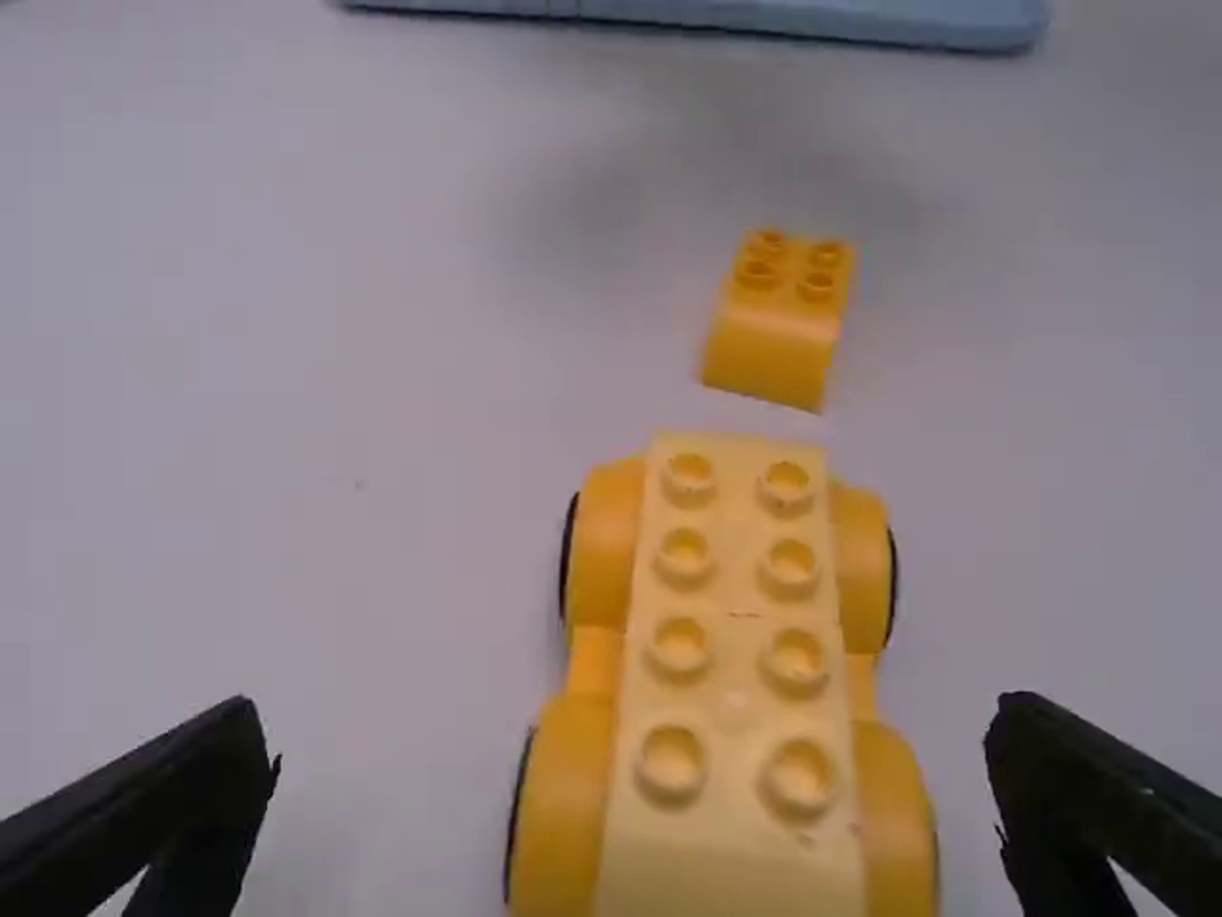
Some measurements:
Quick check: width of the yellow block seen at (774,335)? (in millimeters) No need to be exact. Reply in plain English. My estimate is 31 mm.
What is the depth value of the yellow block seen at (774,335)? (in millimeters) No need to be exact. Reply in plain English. 192 mm or so.
